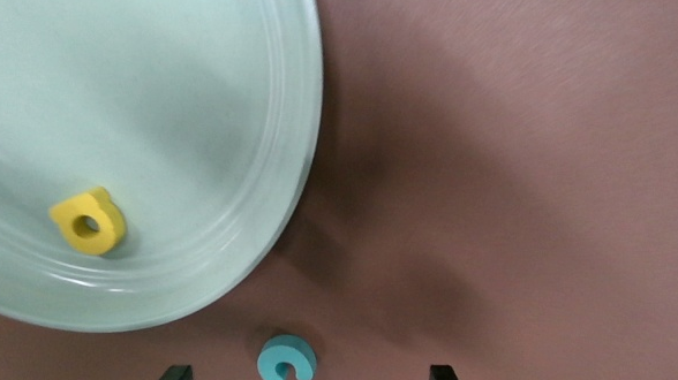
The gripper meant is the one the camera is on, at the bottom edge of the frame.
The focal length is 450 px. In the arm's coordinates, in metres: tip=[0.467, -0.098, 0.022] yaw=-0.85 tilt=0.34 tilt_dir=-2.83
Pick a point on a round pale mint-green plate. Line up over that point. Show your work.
Round pale mint-green plate: at (197, 67)
Going straight down, the gripper lands at: (324, 326)
Offset right in the image ≈ -0.042 m
Offset up in the image ≈ 0.107 m
Image right, in the arm's axes = (cos(yaw), sin(yaw)) = (cos(-0.85), sin(-0.85)) = (0.660, -0.751)
Image up, in the arm's axes = (-sin(yaw), cos(yaw)) = (0.751, 0.660)
Move = offset right * image right + offset up * image up = -0.042 * (0.660, -0.751) + 0.107 * (0.751, 0.660) = (0.053, 0.102) m
Target = tip + move = (0.467, -0.098) + (0.053, 0.102) = (0.520, 0.004) m
Distance to move = sqrt(0.053^2 + 0.102^2) = 0.115 m
Lined up already (within 0.02 m)? 0.115 >= 0.02, so no
